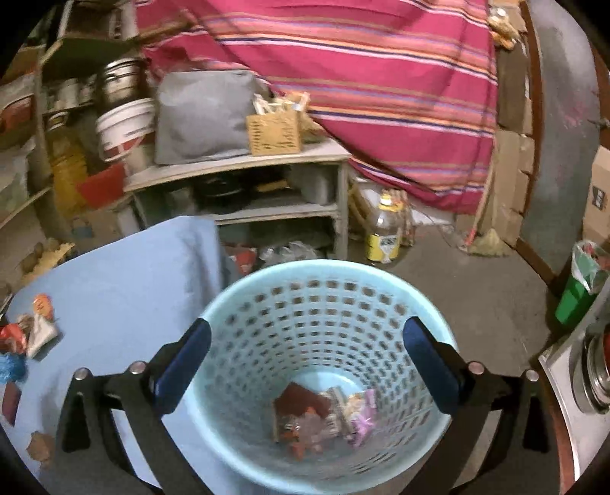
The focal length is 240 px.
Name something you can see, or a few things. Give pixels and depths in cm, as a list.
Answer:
- light-blue basket (439, 328): 19.4 cm

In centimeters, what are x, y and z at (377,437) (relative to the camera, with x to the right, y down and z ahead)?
(9.5, 25.1, 22.7)

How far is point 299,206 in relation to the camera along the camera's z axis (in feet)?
2.642

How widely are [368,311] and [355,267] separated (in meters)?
0.066

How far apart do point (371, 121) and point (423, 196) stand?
0.503m

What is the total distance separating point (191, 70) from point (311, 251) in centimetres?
98.7

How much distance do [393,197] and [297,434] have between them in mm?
930

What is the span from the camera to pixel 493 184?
1.018 meters

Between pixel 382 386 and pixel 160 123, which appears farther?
pixel 160 123

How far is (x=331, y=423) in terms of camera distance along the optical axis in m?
0.293

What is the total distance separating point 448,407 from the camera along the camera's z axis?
0.187 ft

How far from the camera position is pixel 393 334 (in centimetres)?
27.0

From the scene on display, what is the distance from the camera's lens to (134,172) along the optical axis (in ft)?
2.596

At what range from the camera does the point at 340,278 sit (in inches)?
11.42

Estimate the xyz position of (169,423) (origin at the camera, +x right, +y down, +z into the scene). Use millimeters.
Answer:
(-121, 154, 137)

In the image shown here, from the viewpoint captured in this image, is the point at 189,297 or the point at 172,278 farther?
the point at 172,278

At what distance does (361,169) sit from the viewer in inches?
41.83

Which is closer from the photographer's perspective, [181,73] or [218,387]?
[218,387]
